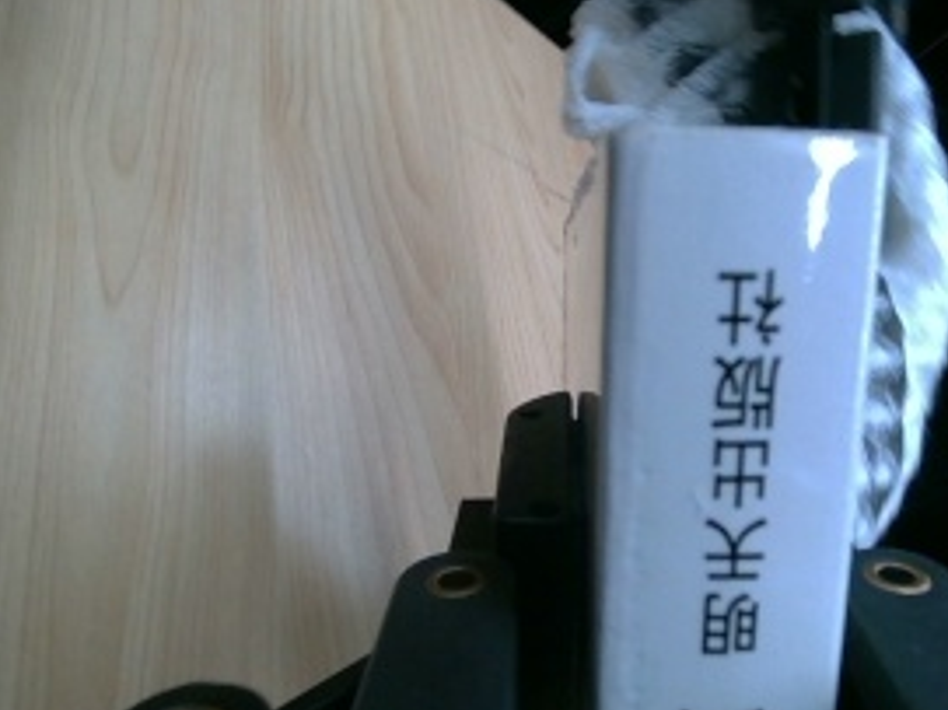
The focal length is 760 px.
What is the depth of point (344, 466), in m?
0.25
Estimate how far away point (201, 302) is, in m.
0.23
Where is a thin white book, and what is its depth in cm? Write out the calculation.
Location: (743, 208)
Edge pixels: (596, 471), (851, 480)
Size in the image = sqrt((851 - 596)**2 + (480 - 471)**2) = 255 px
Actual size ~ 1.9 cm
Depth = focal length * actual size / size in the image = 760 * 1.9 / 255 = 5.7 cm
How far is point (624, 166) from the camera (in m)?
0.05
